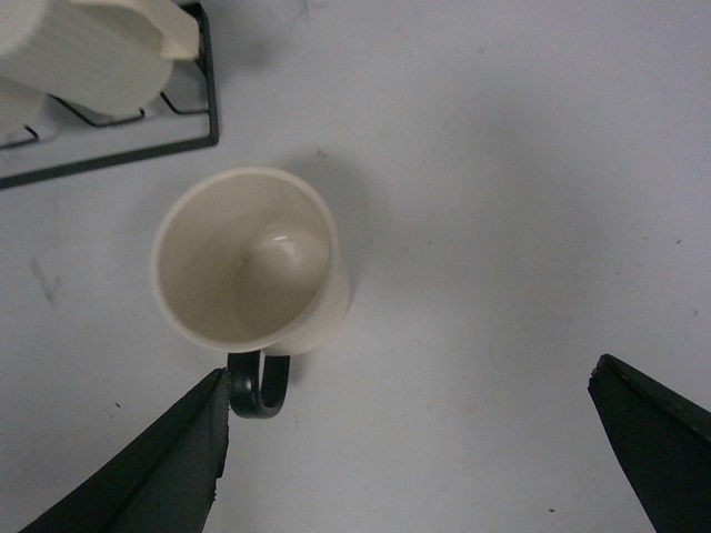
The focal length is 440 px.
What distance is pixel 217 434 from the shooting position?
91mm

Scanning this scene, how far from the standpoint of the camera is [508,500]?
24.8 centimetres

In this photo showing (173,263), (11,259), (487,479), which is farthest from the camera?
(11,259)

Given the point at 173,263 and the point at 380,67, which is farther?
the point at 380,67

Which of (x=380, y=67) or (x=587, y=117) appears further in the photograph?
(x=380, y=67)

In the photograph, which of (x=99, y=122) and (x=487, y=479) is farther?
(x=99, y=122)

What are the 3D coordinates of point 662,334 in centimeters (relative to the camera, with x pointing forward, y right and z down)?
(26.2, 18.4, 3.8)

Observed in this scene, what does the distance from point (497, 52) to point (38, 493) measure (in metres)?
0.429

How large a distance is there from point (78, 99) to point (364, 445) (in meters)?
0.257

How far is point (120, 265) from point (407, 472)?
23.5 centimetres

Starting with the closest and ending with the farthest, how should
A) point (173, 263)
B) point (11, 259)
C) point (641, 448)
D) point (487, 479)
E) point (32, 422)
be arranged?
1. point (641, 448)
2. point (173, 263)
3. point (487, 479)
4. point (32, 422)
5. point (11, 259)

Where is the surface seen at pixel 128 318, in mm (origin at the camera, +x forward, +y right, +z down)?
(296, -153, 31)

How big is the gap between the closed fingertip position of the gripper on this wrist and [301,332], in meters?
0.120

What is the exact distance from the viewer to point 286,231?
302mm

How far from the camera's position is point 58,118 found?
1.102 ft

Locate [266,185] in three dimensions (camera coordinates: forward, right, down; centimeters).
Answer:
(23.2, -4.7, -4.5)

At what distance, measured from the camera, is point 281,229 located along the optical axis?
11.84 inches

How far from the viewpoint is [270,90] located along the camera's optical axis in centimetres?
33.6

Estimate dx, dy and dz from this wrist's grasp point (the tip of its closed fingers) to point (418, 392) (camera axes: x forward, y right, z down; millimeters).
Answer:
(167, 30, 51)

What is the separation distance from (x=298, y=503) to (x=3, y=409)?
8.07 inches

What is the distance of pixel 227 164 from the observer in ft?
1.057

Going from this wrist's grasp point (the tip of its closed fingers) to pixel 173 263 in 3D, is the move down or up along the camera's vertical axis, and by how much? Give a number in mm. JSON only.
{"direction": "up", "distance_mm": 27}

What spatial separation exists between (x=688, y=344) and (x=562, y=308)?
0.241 ft

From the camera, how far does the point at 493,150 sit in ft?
1.002

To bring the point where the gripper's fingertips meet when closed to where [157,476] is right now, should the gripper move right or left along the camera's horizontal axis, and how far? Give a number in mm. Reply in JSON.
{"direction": "left", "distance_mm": 39}

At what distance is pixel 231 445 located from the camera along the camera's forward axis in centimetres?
26.9

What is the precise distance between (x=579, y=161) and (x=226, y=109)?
0.257 m
